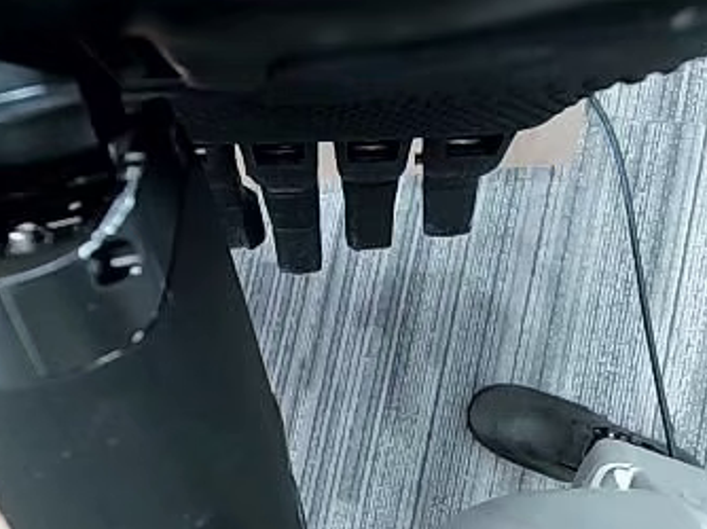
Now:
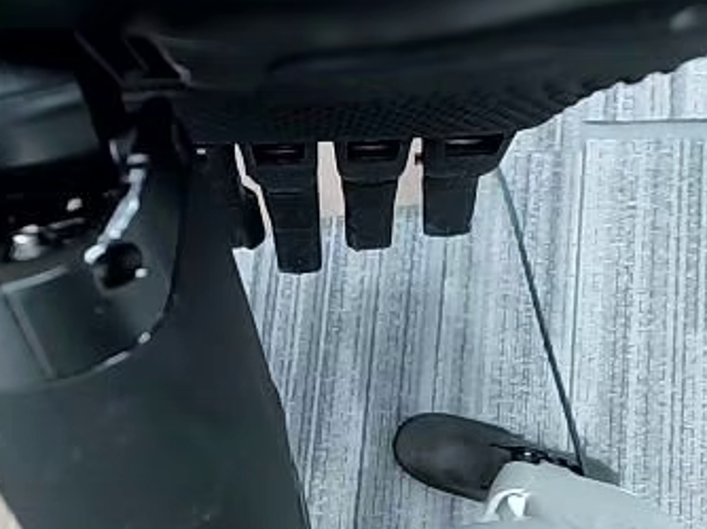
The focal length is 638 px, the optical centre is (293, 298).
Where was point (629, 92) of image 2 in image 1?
out of view
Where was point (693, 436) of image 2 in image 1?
out of view
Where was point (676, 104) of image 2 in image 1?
out of view
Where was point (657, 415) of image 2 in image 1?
out of view
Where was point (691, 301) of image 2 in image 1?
out of view
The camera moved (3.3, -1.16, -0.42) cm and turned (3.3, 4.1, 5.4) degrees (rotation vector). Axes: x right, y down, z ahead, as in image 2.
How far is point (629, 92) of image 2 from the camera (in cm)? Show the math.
In image 1: out of view, so can't triangulate
Depth ~ 57.1 cm
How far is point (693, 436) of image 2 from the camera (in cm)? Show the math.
In image 1: out of view, so can't triangulate
Depth ~ 52.1 cm
